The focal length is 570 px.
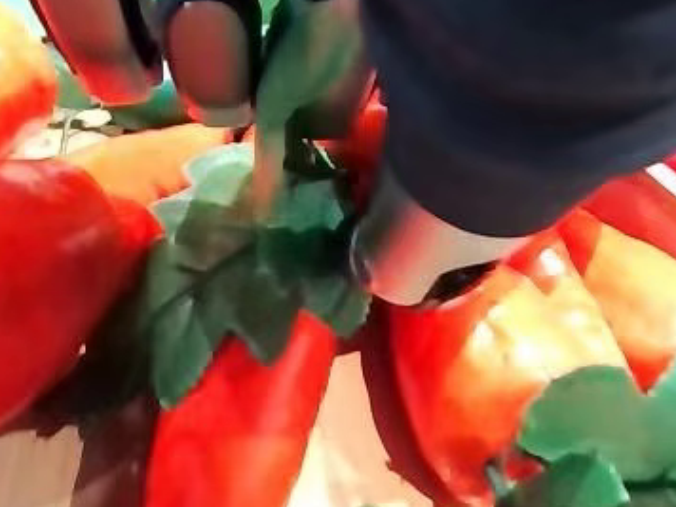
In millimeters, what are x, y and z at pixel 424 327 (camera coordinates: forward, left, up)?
(121, -17, -15)

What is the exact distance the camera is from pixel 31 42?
13.4 centimetres

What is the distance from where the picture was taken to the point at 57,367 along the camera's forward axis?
84 millimetres

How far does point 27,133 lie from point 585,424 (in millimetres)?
134

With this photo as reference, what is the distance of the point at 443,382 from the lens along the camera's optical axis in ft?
0.366

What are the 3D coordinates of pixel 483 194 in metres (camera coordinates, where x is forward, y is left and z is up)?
(0.068, -0.017, 0.007)

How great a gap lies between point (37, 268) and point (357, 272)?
51 mm

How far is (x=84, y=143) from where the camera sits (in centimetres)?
16.3

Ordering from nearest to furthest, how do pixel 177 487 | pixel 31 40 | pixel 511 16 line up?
pixel 511 16 < pixel 177 487 < pixel 31 40

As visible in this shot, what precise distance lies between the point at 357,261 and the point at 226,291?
23 millimetres

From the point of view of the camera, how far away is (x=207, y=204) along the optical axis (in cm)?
10.5

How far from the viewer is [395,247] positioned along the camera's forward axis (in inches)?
3.44

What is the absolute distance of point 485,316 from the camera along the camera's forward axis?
0.381 ft

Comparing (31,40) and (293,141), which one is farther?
(31,40)

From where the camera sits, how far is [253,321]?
94 millimetres

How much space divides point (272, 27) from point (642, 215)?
13.9cm

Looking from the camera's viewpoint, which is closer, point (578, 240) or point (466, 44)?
point (466, 44)

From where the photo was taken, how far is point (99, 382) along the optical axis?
0.341 feet

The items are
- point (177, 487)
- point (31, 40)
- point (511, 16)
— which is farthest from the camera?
point (31, 40)

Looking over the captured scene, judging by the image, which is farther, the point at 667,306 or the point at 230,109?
the point at 667,306

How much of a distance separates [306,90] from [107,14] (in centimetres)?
3.1

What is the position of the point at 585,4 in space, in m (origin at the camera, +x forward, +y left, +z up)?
(0.046, -0.020, 0.020)
